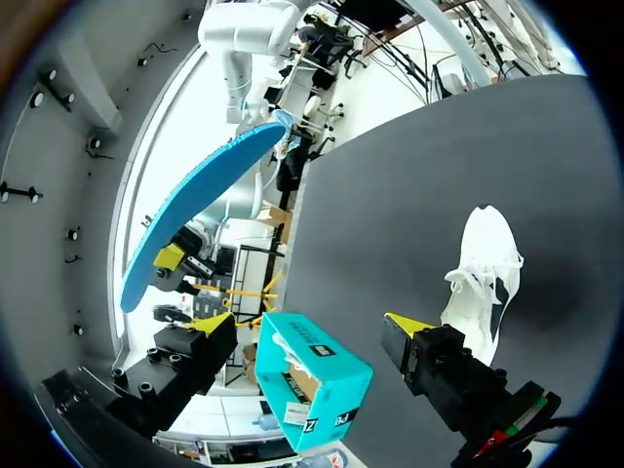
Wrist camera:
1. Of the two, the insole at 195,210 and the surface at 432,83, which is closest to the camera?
The insole at 195,210 sits closer.
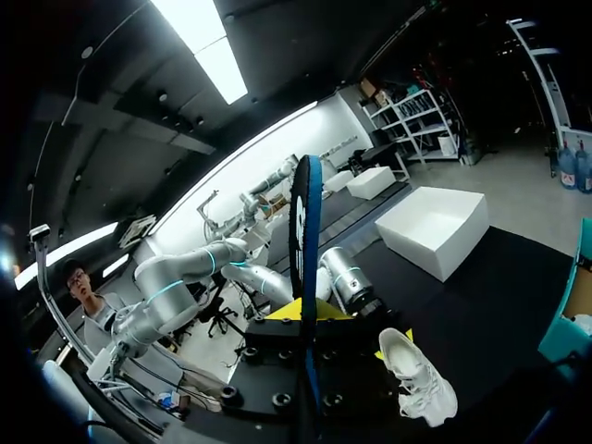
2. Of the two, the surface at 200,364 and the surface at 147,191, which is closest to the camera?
The surface at 200,364 sits closer.
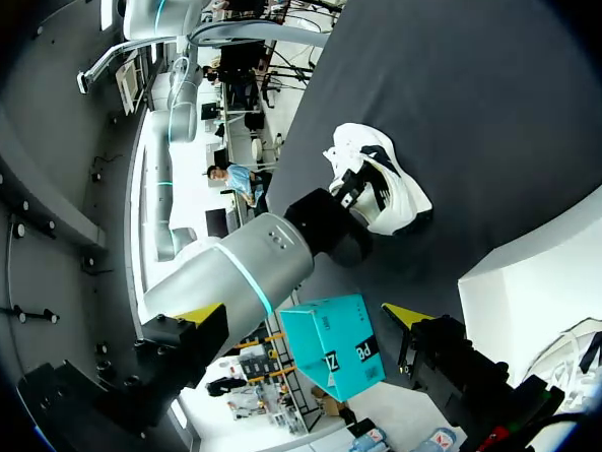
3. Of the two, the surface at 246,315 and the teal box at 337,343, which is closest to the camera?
The surface at 246,315 sits closer.
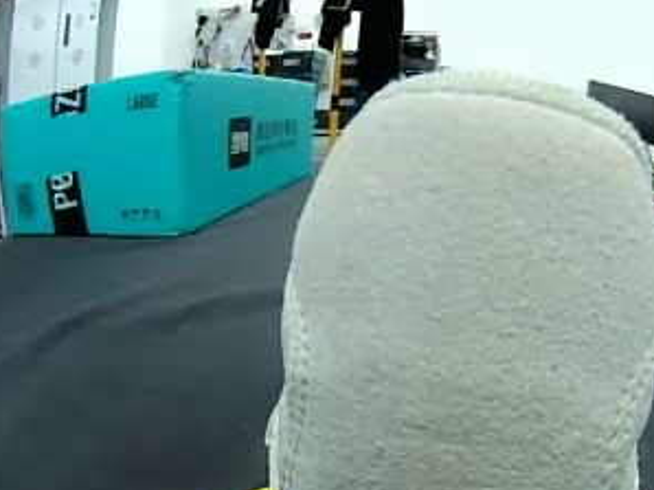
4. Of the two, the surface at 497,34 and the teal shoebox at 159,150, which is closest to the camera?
The teal shoebox at 159,150 sits closer.
